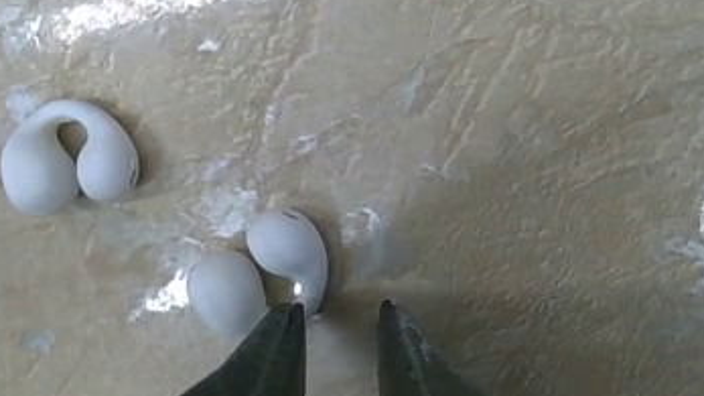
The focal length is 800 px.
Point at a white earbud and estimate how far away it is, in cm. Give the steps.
Location: (43, 179)
Opposite edges: (1, 168), (130, 141)
Span in the image = √((130 - 1)² + (168 - 141)²) = 132 px
Real span ≈ 2.7 cm
Distance from the camera = focal length · real span / span in the image = 800 · 2.7 / 132 = 16.4 cm
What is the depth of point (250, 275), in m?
0.153
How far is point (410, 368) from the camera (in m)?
0.108
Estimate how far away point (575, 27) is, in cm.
13.1
